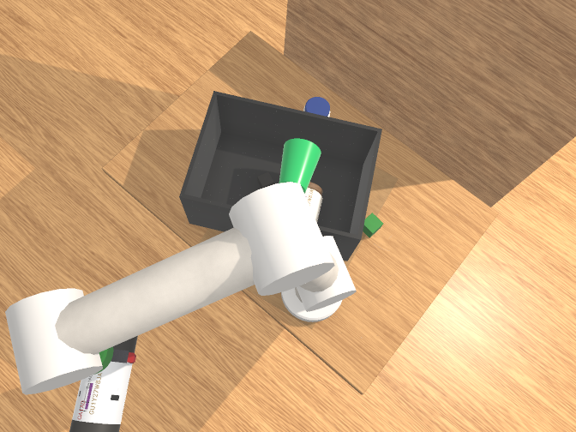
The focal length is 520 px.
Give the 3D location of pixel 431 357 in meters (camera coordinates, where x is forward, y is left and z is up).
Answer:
(1.876, -0.512, -0.506)

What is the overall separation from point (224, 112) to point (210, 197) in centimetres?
20.2

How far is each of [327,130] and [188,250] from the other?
0.592 metres

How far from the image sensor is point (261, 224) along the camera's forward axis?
0.649 meters

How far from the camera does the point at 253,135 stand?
1.287 meters

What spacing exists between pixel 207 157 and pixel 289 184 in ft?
1.889

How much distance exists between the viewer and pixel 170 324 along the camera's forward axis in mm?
1865

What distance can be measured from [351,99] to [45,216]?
4.005 ft

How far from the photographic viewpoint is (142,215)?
1.996 m

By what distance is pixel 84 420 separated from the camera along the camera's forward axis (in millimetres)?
940

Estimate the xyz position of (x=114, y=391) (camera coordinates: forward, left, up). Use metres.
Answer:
(0.969, 0.323, -0.326)

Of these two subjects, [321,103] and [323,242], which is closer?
[323,242]

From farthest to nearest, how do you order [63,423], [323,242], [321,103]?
1. [63,423]
2. [321,103]
3. [323,242]

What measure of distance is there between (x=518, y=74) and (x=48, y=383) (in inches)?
42.59

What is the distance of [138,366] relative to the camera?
5.942ft

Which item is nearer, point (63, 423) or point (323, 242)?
point (323, 242)

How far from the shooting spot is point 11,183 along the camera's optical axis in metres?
2.011

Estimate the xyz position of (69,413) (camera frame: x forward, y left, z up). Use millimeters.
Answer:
(1748, 735, -663)

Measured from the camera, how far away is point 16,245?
1930mm

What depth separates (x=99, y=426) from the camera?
940mm

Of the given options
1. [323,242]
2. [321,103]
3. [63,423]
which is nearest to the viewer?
[323,242]

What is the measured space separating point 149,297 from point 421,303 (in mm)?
715
